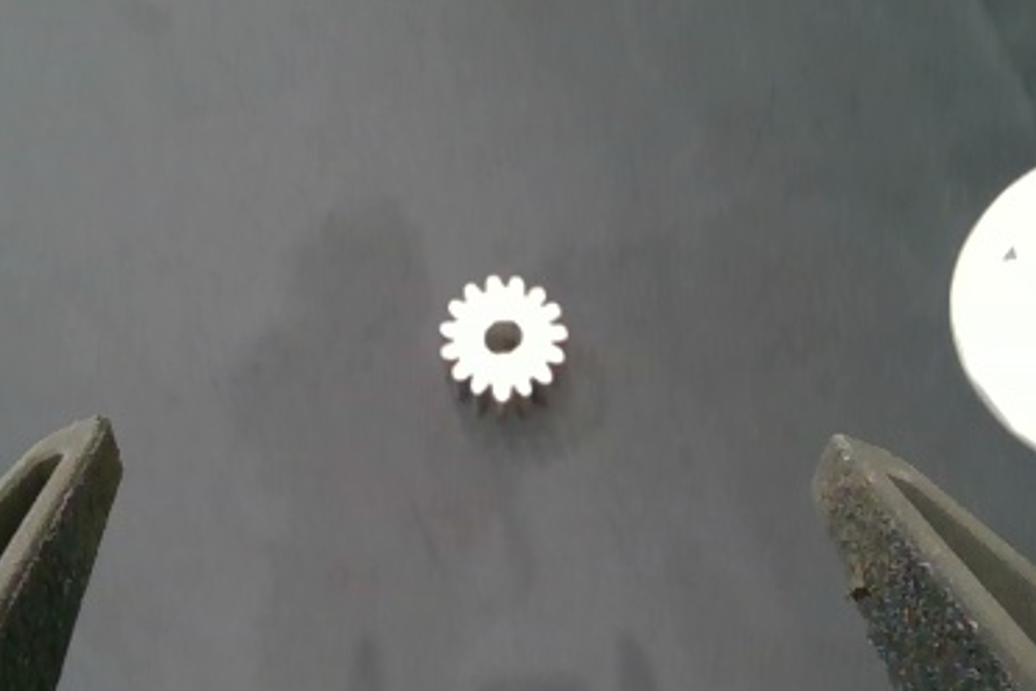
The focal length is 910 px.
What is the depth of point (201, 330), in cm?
41.6
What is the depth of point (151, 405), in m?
0.41
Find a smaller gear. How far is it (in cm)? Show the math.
Position in the image: (499, 330)
Opposite edges: (504, 282), (504, 402)
Size in the image = 402 - 282 = 120 px
Physical size ≈ 5.1 cm
Depth = focal length × physical size / size in the image = 910 × 5.1 / 120 = 38.7 cm
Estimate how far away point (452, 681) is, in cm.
37.6
